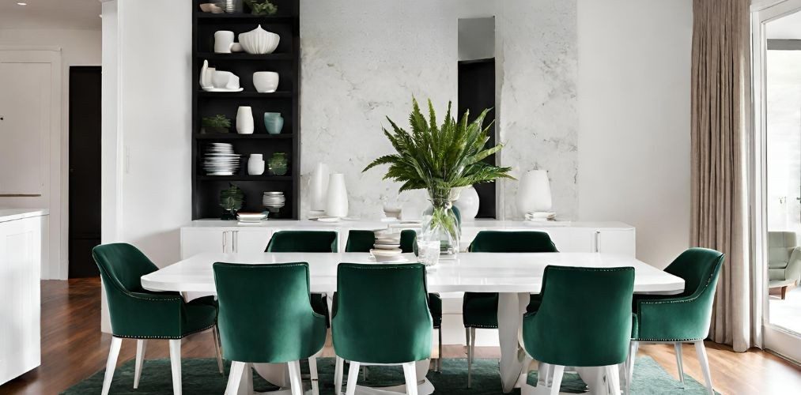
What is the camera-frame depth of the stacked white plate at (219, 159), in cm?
555.5
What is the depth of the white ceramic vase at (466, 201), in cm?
526.2
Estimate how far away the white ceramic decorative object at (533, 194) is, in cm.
531.6
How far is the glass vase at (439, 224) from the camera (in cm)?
338.1
